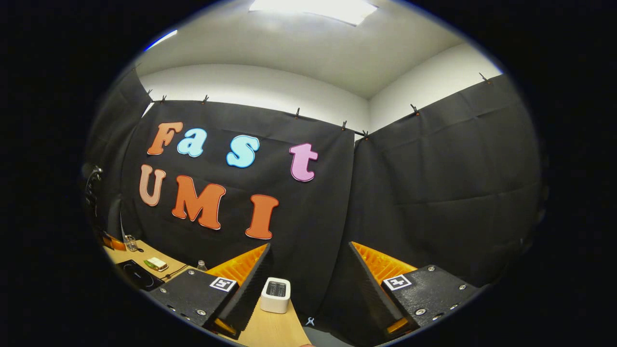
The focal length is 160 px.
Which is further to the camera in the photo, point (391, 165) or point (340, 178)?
point (340, 178)

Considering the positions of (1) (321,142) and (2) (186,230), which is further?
(1) (321,142)

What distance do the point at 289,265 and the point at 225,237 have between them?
1.356 ft

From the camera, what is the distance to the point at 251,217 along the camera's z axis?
0.821 metres

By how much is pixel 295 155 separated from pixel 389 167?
21.03 inches

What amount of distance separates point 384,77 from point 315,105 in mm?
1055

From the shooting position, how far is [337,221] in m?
0.855

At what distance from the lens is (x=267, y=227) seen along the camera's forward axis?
0.833 meters

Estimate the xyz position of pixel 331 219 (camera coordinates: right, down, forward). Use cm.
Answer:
(14.9, 19.4, 86.0)

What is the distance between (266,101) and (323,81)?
3.114 feet

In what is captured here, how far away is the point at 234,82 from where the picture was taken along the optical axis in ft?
4.587

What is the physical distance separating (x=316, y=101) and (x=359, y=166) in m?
1.314

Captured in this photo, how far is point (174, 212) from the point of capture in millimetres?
681

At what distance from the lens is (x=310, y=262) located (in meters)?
0.812

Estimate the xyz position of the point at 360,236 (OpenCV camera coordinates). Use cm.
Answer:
(29.9, 29.0, 78.1)

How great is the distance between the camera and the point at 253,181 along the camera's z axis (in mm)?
826

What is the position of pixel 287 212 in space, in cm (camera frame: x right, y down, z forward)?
(-10.1, 14.9, 87.4)

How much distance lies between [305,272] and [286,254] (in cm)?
16.5

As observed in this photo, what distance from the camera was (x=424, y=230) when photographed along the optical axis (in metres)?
0.466

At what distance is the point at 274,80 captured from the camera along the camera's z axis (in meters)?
1.557
